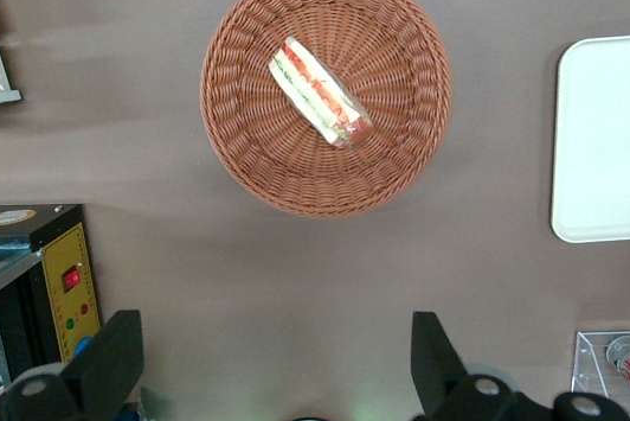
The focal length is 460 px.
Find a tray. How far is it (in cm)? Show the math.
Location: (623, 108)
Endpoints: (621, 37), (621, 238)
Apparent size = 238 - 37 = 201 px
Actual size ≈ 26.4 cm
Distance = focal length · actual size / apparent size = 460 · 26.4 / 201 = 60.4 cm
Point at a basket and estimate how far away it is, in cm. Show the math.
Location: (360, 23)
Endpoints: (200, 90), (450, 90)
Apparent size = 450 - 200 = 250 px
Actual size ≈ 29.0 cm
Distance = focal length · actual size / apparent size = 460 · 29.0 / 250 = 53.4 cm
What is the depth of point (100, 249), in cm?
65.5
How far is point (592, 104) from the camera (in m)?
0.577
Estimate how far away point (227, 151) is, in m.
0.562
